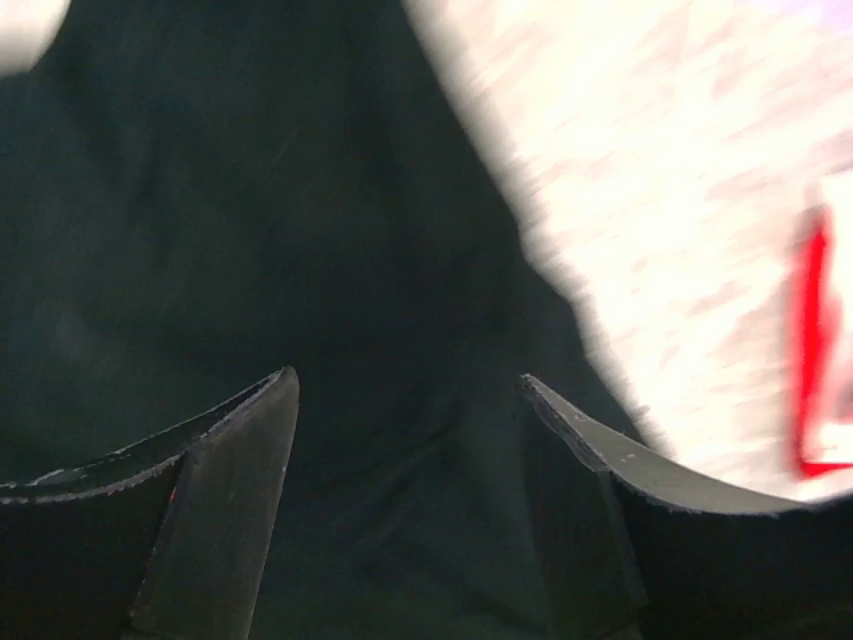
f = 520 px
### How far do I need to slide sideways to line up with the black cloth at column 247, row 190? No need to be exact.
left 8 centimetres

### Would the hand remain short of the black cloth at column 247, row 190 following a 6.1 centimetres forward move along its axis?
yep

